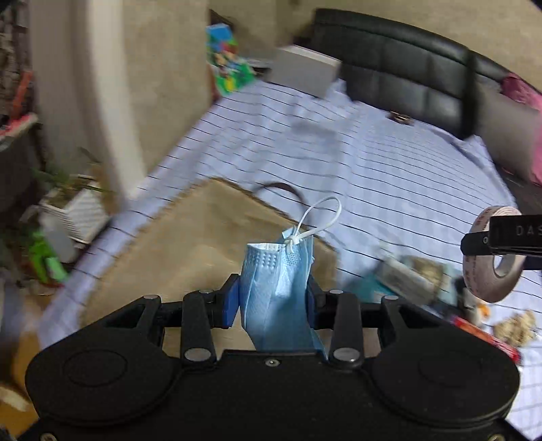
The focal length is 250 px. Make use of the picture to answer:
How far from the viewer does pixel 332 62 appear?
753mm

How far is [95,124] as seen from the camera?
36.8 cm

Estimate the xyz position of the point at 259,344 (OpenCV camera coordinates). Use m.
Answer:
(-0.007, 0.063, 0.120)

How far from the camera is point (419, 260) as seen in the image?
0.329 meters

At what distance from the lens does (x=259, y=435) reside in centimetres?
3.4

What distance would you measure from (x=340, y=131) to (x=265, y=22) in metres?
0.842

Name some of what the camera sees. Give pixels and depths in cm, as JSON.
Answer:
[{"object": "folded blue face mask", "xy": [276, 288], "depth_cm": 12.5}, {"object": "tan woven basket", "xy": [190, 247], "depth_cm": 28.8}]

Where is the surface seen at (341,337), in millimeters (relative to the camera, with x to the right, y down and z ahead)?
(20, 34, 66)

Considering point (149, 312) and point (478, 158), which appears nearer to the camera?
point (149, 312)

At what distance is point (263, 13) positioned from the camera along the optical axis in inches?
35.12

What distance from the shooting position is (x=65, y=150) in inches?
18.28

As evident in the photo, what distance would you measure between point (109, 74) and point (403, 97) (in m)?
1.152

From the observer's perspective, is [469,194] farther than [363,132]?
No

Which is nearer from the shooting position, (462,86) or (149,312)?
(149,312)

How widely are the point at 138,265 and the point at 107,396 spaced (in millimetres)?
187

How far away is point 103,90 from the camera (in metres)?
0.330

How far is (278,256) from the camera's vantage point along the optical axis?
0.417ft

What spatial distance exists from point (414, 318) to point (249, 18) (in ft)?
4.330
